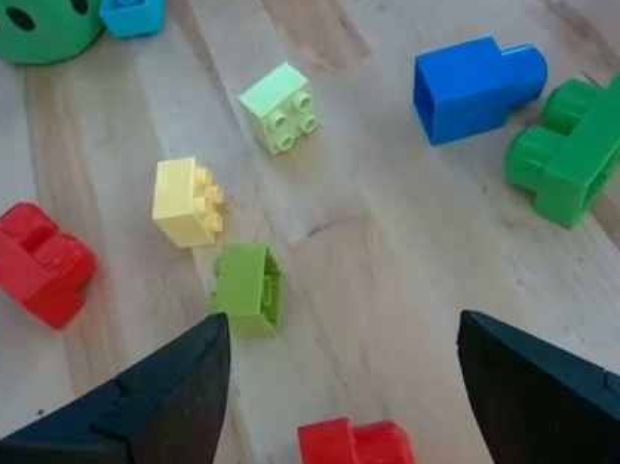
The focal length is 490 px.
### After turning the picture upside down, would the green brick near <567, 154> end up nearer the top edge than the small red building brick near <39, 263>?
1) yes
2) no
2

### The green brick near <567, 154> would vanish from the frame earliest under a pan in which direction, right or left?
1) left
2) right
1

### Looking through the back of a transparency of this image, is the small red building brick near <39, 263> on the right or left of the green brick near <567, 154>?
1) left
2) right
2

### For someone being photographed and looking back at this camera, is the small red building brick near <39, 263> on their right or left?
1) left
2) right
2

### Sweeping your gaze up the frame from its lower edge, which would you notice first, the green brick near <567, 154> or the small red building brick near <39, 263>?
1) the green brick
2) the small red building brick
2

